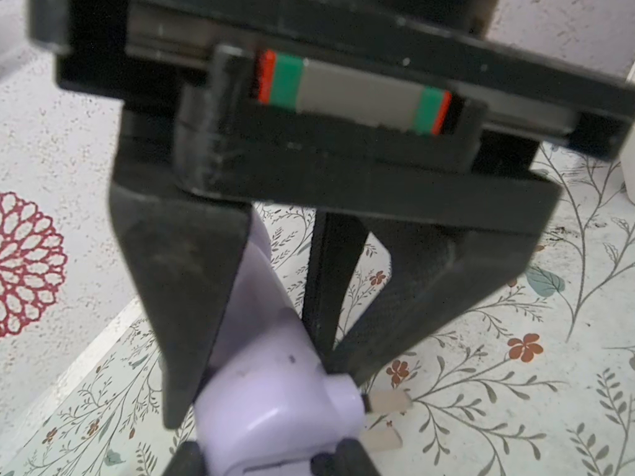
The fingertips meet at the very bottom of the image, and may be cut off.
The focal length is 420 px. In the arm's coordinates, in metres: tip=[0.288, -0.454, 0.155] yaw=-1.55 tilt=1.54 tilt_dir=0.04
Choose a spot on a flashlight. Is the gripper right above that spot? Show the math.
Flashlight: at (269, 421)
Spot straight below the gripper: (277, 459)
Gap right in the picture: about 0.005 m
Gap up in the picture: about -0.001 m
Picture right, in the arm's axes = (cos(yaw), sin(yaw)) = (cos(-1.55), sin(-1.55)) = (0.021, -1.000)
Picture up, in the arm's axes = (-sin(yaw), cos(yaw)) = (1.000, 0.021)
Move = gap right * picture right + gap up * picture up = 0.005 * (0.021, -1.000) + (-0.001) * (1.000, 0.021) = (-0.001, -0.005) m
Goal = tip + move = (0.288, -0.454) + (-0.001, -0.005) = (0.287, -0.459) m
Length of the move = sqrt((-0.001)^2 + (-0.005)^2) = 0.005 m
Lined up (within 0.02 m)? 0.005 < 0.02, so yes
